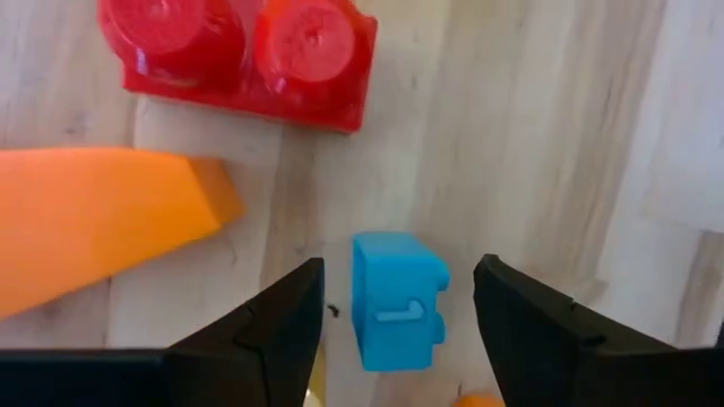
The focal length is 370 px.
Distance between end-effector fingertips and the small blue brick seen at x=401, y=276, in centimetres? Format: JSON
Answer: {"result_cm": 1.3}
